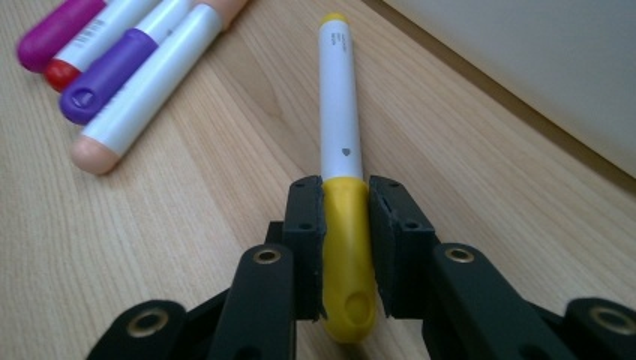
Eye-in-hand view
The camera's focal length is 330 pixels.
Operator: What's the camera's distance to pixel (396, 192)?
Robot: About 8.4 cm
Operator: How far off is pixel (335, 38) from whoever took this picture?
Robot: About 13.0 cm
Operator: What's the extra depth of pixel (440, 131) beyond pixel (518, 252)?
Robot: About 2.4 cm
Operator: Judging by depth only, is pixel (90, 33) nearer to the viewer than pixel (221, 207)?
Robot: Nope
